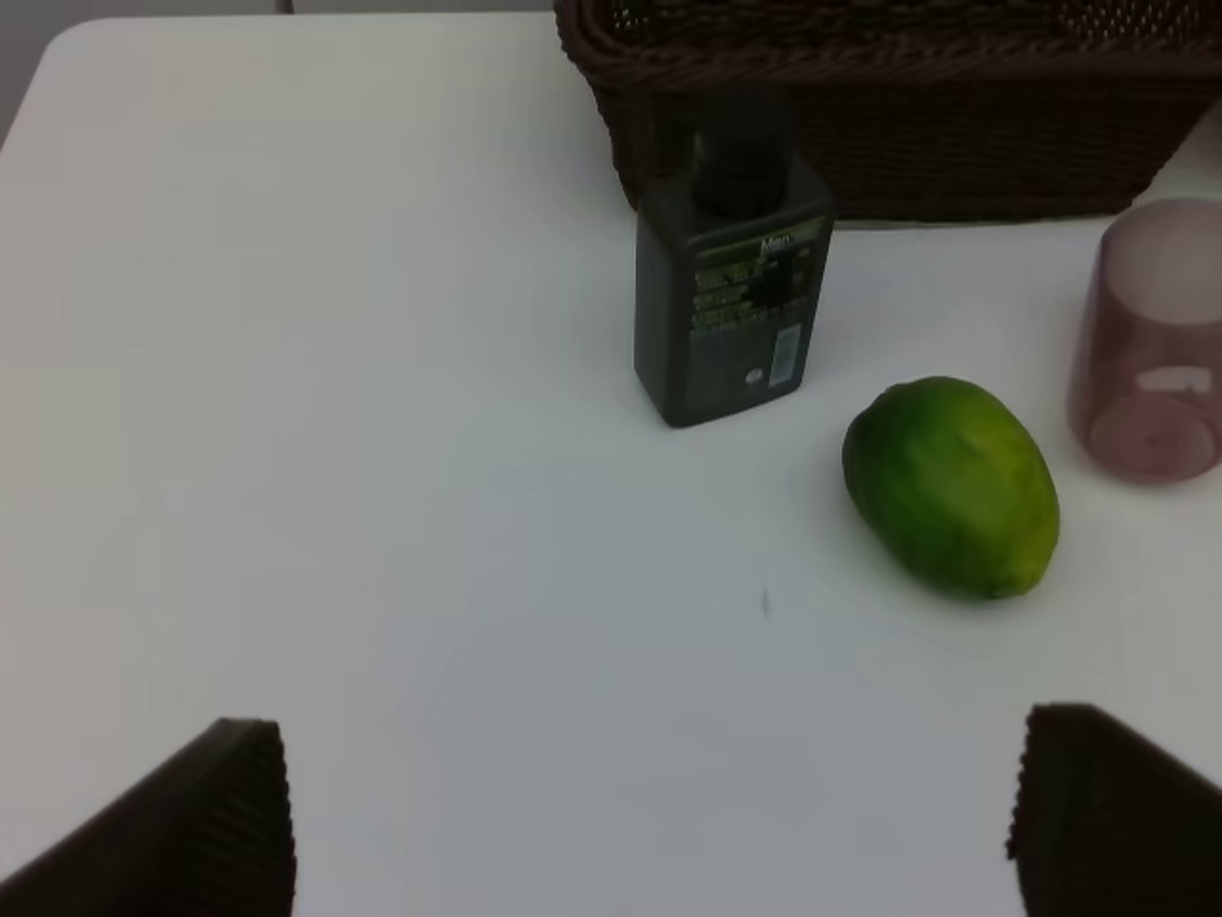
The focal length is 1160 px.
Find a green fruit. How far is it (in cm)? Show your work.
Pixel: (951, 488)
Opposite edges: (881, 394), (1034, 587)
Span in pixels = √((1034 - 881)² + (587 - 394)²) = 246 px
True span ≈ 7.2 cm
Depth = focal length · true span / span in pixels = 1160 · 7.2 / 246 = 34.0 cm
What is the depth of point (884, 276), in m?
0.452
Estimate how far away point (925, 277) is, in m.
0.451
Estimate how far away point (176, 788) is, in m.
0.087
